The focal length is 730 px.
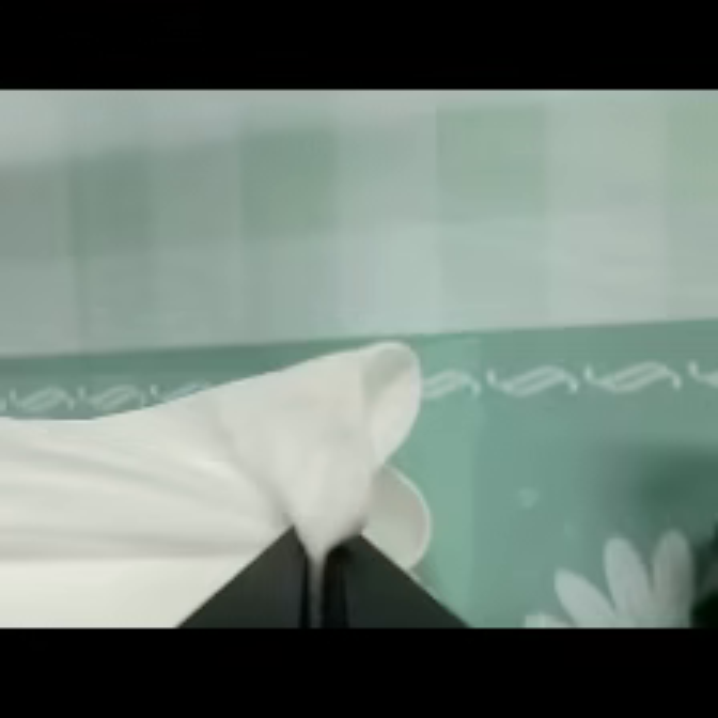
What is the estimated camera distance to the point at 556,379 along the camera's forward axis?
279mm

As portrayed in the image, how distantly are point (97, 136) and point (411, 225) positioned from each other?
0.470 ft

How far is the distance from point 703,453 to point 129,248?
0.798 ft

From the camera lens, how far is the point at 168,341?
0.320 metres

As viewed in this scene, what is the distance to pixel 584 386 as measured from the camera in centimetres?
27.7

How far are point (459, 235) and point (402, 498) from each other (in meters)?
0.107

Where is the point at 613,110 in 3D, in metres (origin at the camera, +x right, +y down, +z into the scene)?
(0.110, -0.106, 0.270)

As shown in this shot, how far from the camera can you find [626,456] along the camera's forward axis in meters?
0.274

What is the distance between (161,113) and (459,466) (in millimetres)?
193

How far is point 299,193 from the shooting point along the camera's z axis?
11.81 inches

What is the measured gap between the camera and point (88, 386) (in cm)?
33.2

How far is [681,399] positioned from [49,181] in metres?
0.275

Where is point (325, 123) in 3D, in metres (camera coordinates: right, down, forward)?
(0.005, -0.111, 0.295)

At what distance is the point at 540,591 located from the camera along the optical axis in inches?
11.21

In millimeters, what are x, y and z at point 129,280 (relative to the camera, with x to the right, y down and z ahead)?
(-80, -52, 322)

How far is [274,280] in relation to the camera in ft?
1.003

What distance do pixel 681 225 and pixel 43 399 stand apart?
0.899 feet

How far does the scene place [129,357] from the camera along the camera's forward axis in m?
0.326
